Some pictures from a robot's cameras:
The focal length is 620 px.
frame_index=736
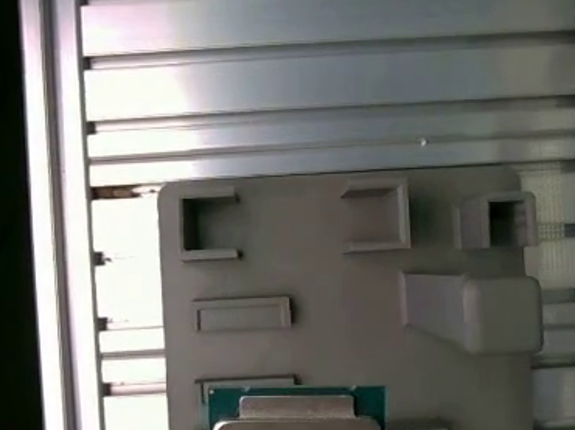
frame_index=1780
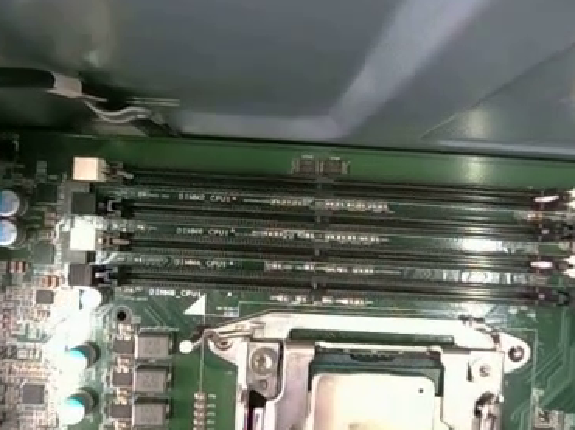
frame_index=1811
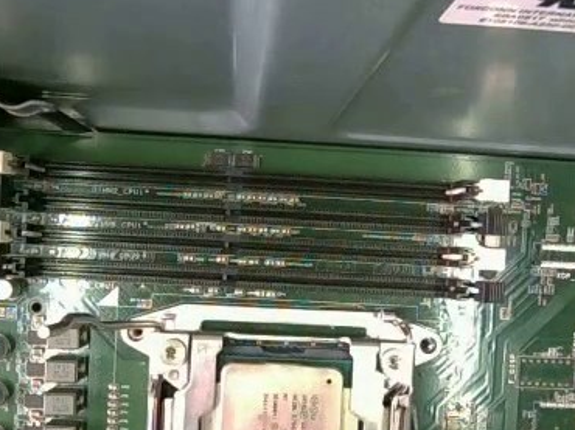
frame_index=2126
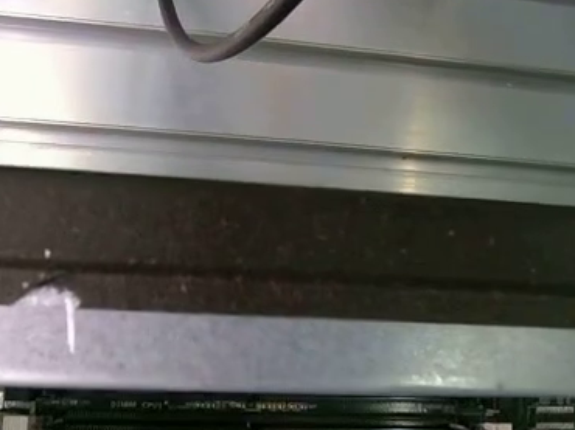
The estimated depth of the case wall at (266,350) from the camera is 5 centimetres.
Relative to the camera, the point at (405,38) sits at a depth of 27 centimetres.
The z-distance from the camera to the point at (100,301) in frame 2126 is 5 centimetres.
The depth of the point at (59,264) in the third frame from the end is 19 centimetres.
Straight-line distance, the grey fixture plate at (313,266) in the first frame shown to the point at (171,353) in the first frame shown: 10 centimetres.
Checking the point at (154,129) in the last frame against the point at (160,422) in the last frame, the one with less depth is the point at (160,422) in the last frame.
